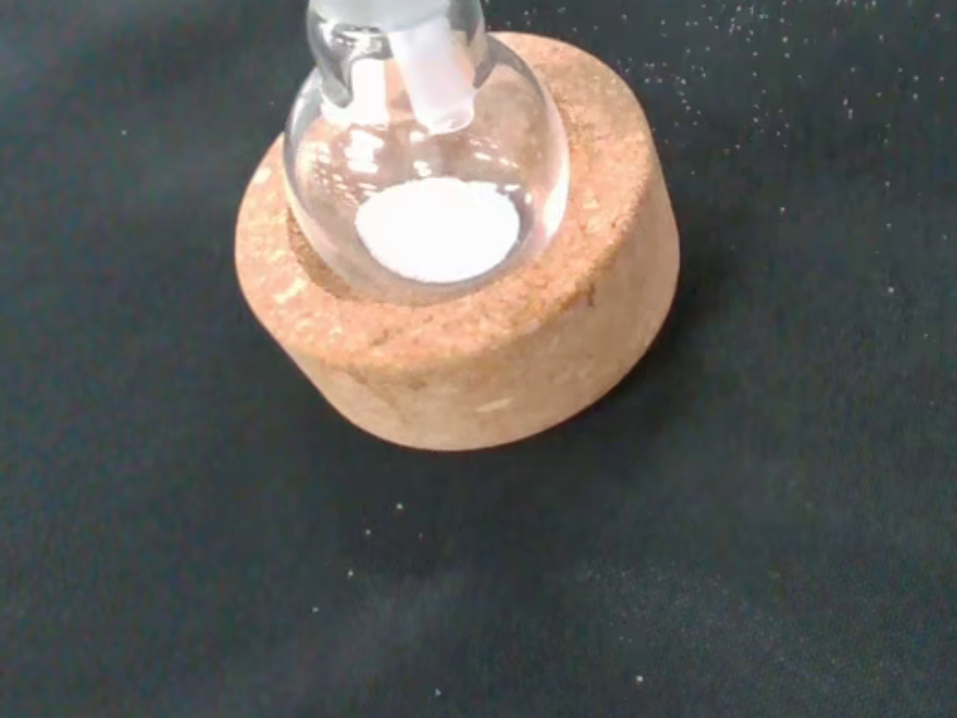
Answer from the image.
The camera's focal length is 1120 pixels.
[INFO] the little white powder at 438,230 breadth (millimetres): 17
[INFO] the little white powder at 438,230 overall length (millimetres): 27
